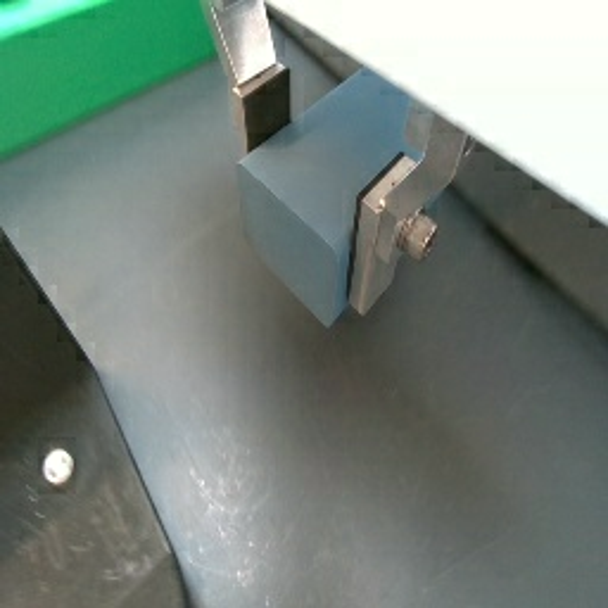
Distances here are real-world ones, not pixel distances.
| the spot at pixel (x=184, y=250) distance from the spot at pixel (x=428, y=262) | 0.136m |
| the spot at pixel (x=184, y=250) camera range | 0.203m |
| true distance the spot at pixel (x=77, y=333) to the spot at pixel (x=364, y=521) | 0.148m |
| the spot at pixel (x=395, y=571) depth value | 0.141m |
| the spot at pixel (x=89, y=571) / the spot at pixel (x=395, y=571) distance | 0.113m |
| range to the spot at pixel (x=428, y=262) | 0.207m |
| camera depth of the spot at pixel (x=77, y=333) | 0.179m |
